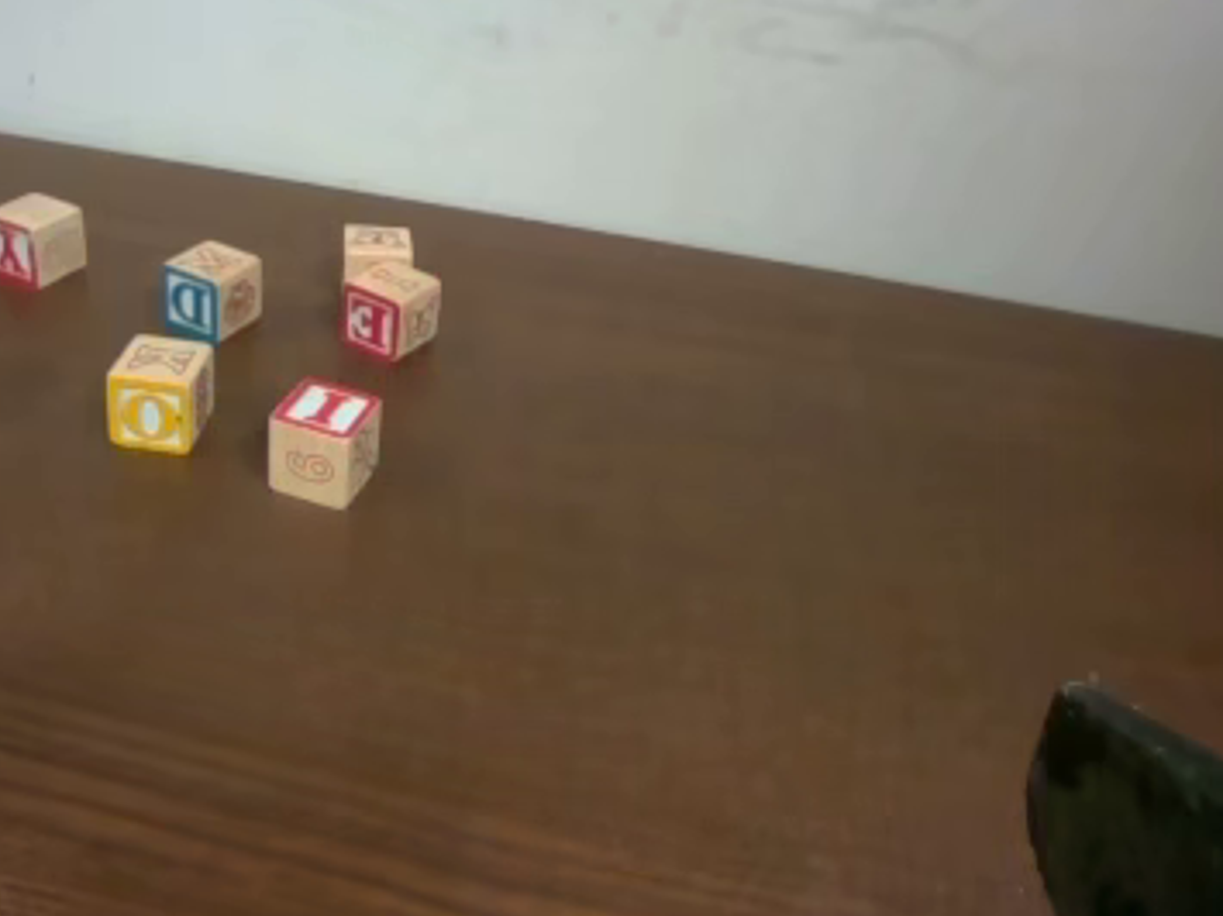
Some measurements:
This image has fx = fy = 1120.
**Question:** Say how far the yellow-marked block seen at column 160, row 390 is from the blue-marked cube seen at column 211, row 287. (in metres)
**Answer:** 0.079

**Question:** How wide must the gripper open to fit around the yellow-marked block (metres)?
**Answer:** 0.036

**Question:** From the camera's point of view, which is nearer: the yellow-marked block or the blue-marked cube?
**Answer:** yellow-marked block

